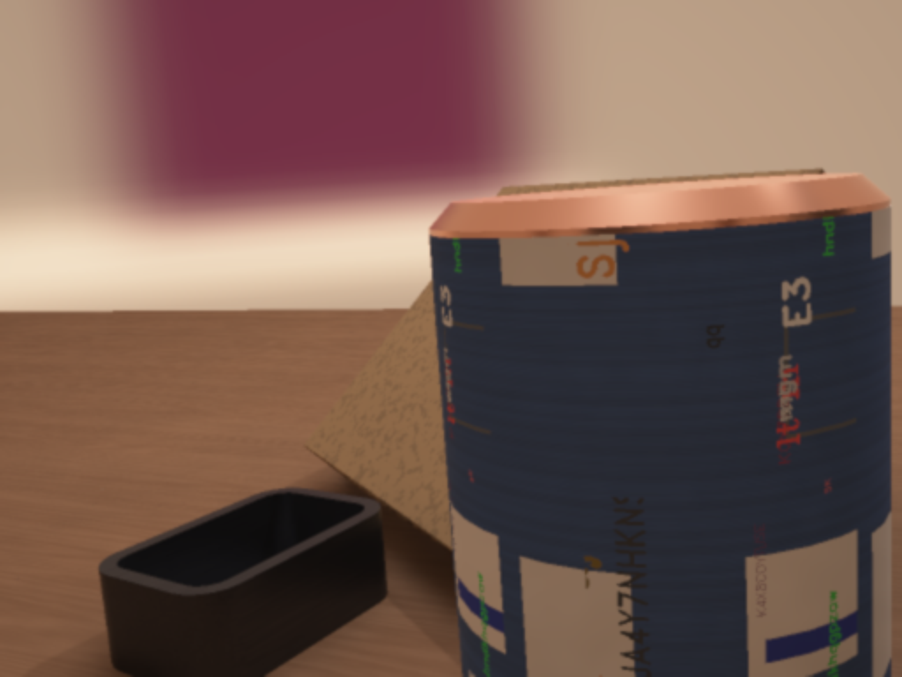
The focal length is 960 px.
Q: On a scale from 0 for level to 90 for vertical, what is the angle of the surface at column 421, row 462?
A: 44 deg
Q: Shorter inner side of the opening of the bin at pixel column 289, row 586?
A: 1.5 inches
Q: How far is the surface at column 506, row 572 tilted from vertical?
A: 0 deg
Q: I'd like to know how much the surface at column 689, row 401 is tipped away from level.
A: 90 deg
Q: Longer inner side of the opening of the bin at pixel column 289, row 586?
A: 2.4 inches
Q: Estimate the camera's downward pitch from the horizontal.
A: 9 deg
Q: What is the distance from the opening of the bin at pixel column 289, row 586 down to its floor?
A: 0.8 inches
